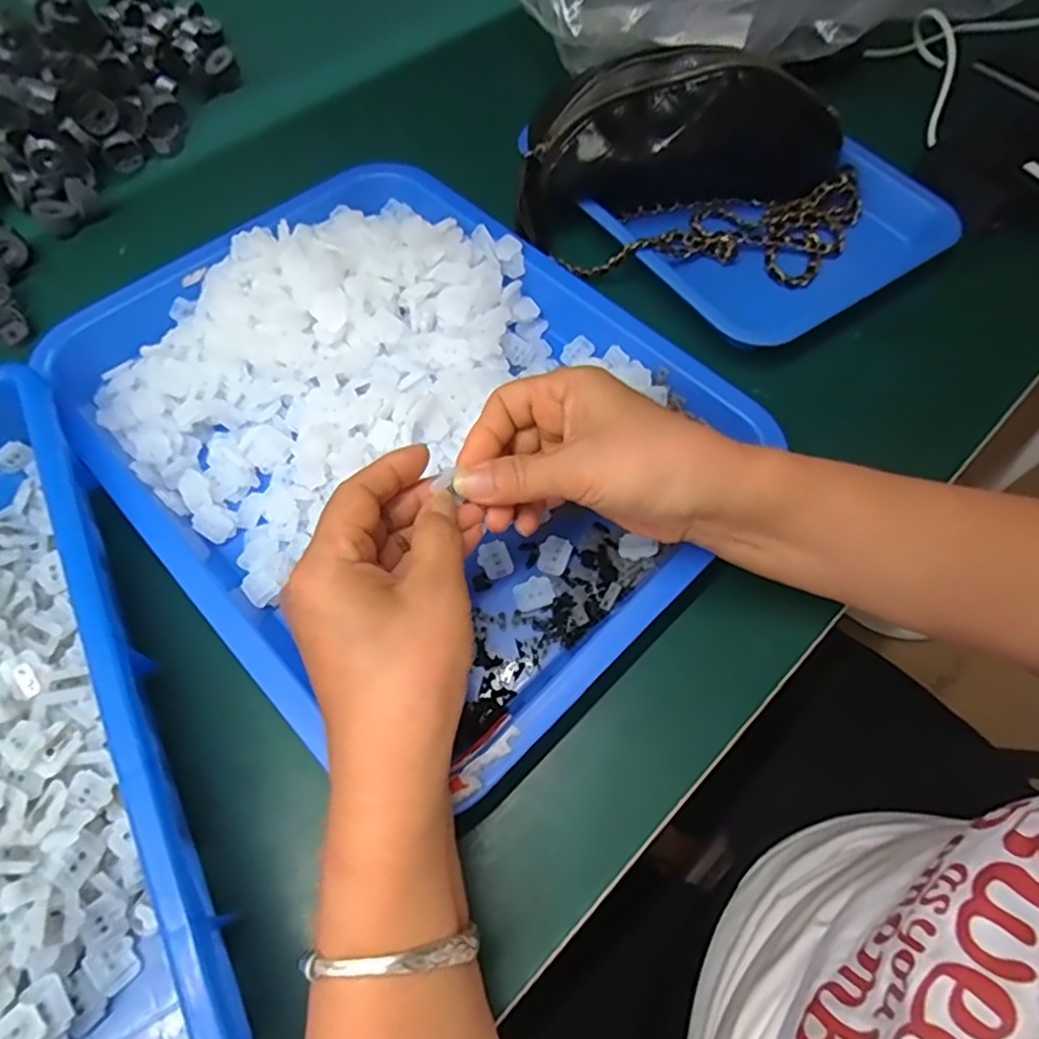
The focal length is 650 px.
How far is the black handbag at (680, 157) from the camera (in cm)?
45.3
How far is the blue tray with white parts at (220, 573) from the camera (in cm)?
38.6
